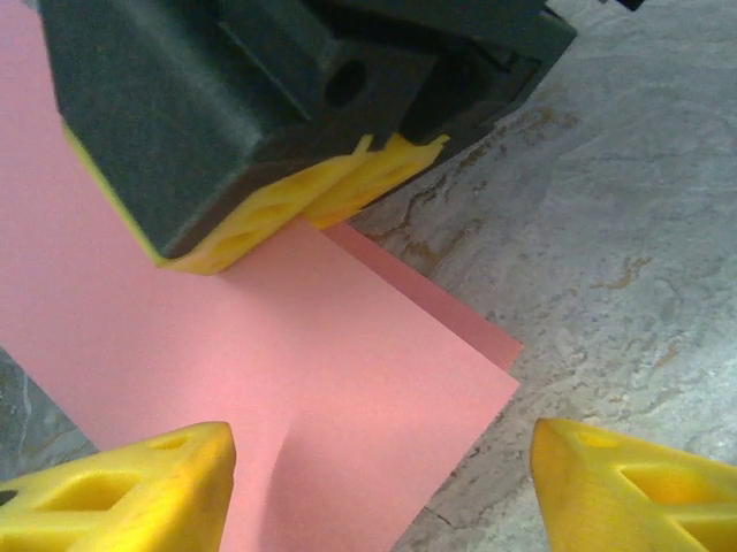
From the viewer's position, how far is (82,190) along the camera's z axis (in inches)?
5.08

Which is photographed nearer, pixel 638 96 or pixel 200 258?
pixel 200 258

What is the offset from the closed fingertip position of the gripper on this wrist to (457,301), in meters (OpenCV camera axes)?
(0.021, -0.028, 0.028)

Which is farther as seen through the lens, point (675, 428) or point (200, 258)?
point (675, 428)

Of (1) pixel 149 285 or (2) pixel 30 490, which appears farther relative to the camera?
(1) pixel 149 285

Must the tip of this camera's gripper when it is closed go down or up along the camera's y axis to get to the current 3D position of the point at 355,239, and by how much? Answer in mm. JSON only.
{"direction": "up", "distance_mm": 45}

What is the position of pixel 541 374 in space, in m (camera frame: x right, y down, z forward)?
(0.043, 0.025, 0.115)

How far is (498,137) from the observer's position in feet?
0.420

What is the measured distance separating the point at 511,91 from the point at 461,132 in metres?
0.013

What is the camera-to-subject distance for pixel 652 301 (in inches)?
4.42

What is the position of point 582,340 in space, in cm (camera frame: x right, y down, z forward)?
(5.3, 1.6, 11.4)

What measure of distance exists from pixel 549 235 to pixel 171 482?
0.103 metres

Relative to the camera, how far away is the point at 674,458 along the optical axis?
71 mm

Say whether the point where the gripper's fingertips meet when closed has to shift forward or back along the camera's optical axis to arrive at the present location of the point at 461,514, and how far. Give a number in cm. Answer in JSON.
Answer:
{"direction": "forward", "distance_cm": 2.0}

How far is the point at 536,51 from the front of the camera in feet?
0.210

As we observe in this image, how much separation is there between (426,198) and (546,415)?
0.217ft

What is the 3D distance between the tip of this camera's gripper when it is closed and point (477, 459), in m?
0.035

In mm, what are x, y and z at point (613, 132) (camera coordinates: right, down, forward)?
(65, -39, 122)

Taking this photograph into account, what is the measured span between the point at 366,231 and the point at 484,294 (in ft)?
0.125

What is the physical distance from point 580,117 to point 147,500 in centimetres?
13.2

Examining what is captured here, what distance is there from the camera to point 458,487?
11.4cm

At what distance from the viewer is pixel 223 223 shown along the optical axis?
0.220ft

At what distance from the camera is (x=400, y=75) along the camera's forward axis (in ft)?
0.177

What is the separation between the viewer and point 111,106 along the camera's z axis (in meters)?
0.064

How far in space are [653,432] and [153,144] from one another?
121 mm
